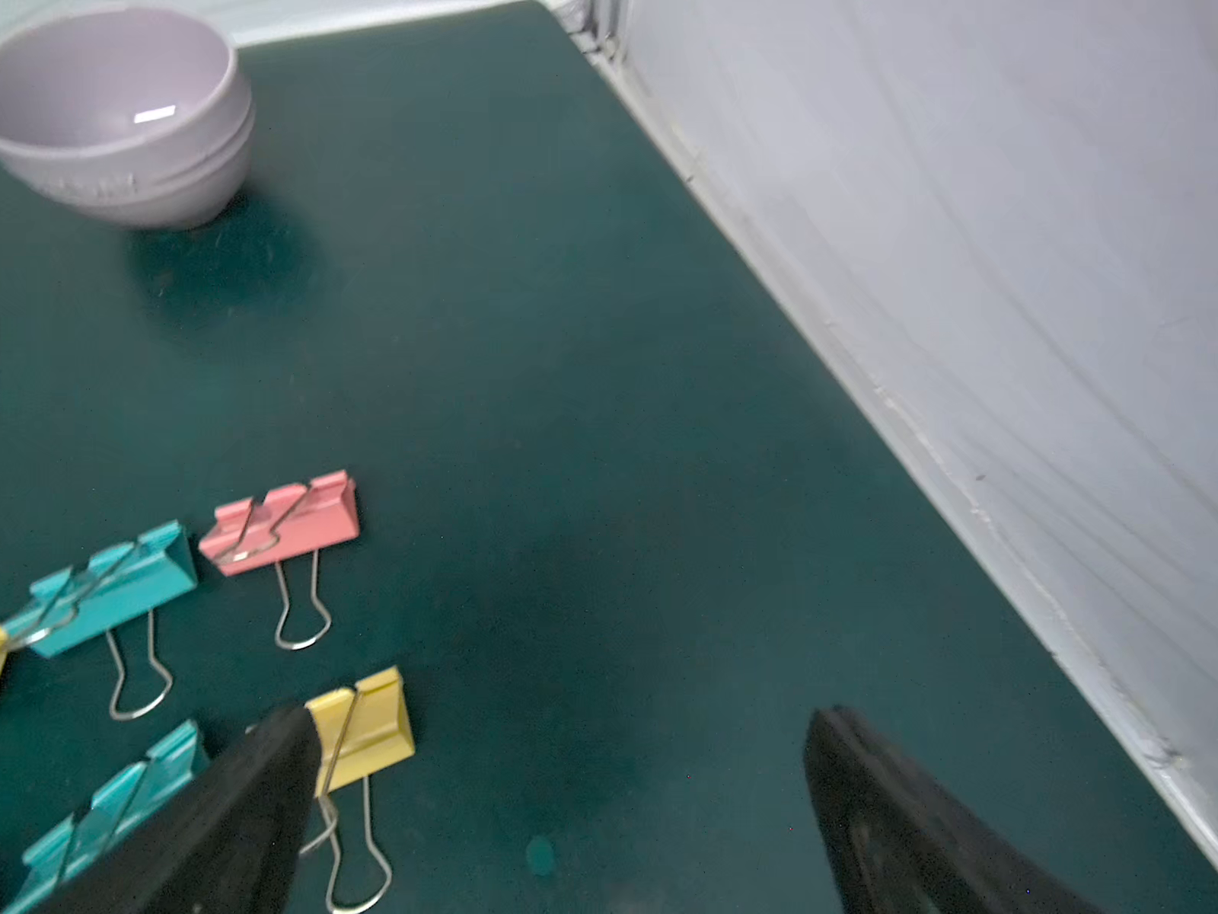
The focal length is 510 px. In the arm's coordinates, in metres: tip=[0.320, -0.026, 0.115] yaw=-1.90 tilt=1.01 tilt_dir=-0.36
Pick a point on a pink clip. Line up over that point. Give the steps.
Pink clip: at (306, 519)
Going straight down, the gripper lands at: (533, 760)
Gap right in the picture ~ -0.096 m
Gap up in the picture ~ 0.079 m
Picture right, in the arm's axes = (cos(yaw), sin(yaw)) = (cos(-1.90), sin(-1.90)) = (-0.323, -0.946)
Picture up, in the arm's axes = (-sin(yaw), cos(yaw)) = (0.946, -0.323)
Move = gap right * picture right + gap up * picture up = -0.096 * (-0.323, -0.946) + 0.079 * (0.946, -0.323) = (0.106, 0.065) m
New position = tip + move = (0.320, -0.026) + (0.106, 0.065) = (0.426, 0.039) m
Length of the move = sqrt(0.106**2 + 0.065**2) = 0.124 m
Lined up before the move (within 0.02 m)? 0.124 >= 0.02, so no
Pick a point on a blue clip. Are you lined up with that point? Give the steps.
Blue clip: at (144, 785)
Going straight down, the gripper lands at: (533, 760)
Gap right in the picture ~ -0.129 m
Gap up in the picture ~ -0.008 m
Picture right, in the arm's axes = (cos(yaw), sin(yaw)) = (cos(-1.90), sin(-1.90)) = (-0.323, -0.946)
Picture up, in the arm's axes = (-sin(yaw), cos(yaw)) = (0.946, -0.323)
Move = gap right * picture right + gap up * picture up = -0.129 * (-0.323, -0.946) + (-0.008) * (0.946, -0.323) = (0.034, 0.125) m
New position = tip + move = (0.320, -0.026) + (0.034, 0.125) = (0.354, 0.099) m
Length of the move = sqrt(0.034**2 + 0.125**2) = 0.130 m
Lined up (within 0.02 m)? 0.130 >= 0.02, so no
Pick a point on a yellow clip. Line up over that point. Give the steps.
Yellow clip: at (377, 744)
Going straight down, the gripper lands at: (533, 760)
Gap right in the picture ~ -0.055 m
Gap up in the picture ~ 0.003 m
Picture right, in the arm's axes = (cos(yaw), sin(yaw)) = (cos(-1.90), sin(-1.90)) = (-0.323, -0.946)
Picture up, in the arm's axes = (-sin(yaw), cos(yaw)) = (0.946, -0.323)
Move = gap right * picture right + gap up * picture up = -0.055 * (-0.323, -0.946) + 0.003 * (0.946, -0.323) = (0.021, 0.051) m
New position = tip + move = (0.320, -0.026) + (0.021, 0.051) = (0.341, 0.025) m
Length of the move = sqrt(0.021**2 + 0.051**2) = 0.055 m
Lined up before the move (within 0.02 m)? 0.055 >= 0.02, so no
